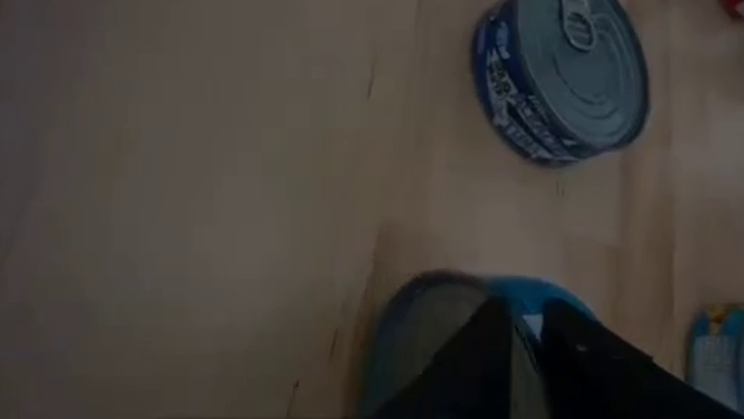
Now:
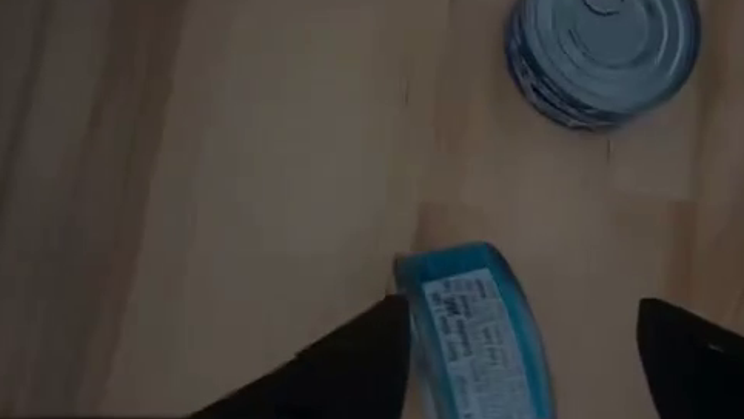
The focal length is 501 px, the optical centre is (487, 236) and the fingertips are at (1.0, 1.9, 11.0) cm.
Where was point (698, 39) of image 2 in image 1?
[646, 96]
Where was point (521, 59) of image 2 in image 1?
[502, 73]
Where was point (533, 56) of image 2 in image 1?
[526, 72]
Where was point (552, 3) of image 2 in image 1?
[538, 26]
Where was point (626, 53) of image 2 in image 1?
[596, 92]
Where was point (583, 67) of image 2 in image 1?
[565, 95]
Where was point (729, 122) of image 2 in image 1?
[642, 180]
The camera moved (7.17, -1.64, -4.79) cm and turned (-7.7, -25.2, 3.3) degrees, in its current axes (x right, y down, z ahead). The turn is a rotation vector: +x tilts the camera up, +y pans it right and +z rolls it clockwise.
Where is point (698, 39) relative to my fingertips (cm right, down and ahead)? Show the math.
In image 1: (646, 96)
Lens distortion: small
With the camera's turn undone = (646, 96) rotated by (7.7, 25.2, -3.3) degrees = (958, -58)
Disparity in x = 958 - 698 = 260 px
Pixels from centre = 958 - 487 = 471 px
Depth = (focal length · move right - pixels from centre · move ahead) / disparity = (501 · 7.17 - 471 · (-4.79)) / 260 = (3592.17 - (-2256.09)) / 260 = 5848.26 / 260 = 22.5 cm
Right of the camera ≈ 9.6 cm
Down from the camera ≈ -9.0 cm
Offset = (right, down, depth) - fingertips = (9.6, -9.0, 22.5) - (1.0, 1.9, 11.0) = (8.6, -10.9, 11.5) cm
Between the fingers? no
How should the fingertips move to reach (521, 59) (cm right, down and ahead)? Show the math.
In image 1: (502, 73)
Lens distortion: small
With the camera's turn undone = (502, 73) rotated by (7.7, 25.2, -3.3) degrees = (736, -40)
Disparity in x = 736 - 521 = 215 px
Pixels from centre = 736 - 487 = 249 px
Depth = (focal length · move right - pixels from centre · move ahead) / disparity = (501 · 7.17 - 249 · (-4.79)) / 215 = (3592.17 - (-1192.71)) / 215 = 4784.88 / 215 = 22.3 cm
Right of the camera = (x - centre x) · depth / focal length = (521 - 487) · 22.3 / 501 = 1.5 cm
Down from the camera = (y - centre y) · depth / focal length = (59 - 236) · 22.3 / 501 = -7.9 cm
Offset = (right, down, depth) - fingertips = (1.5, -7.9, 22.3) - (1.0, 1.9, 11.0) = (0.5, -9.8, 11.3) cm
Between the fingers? no
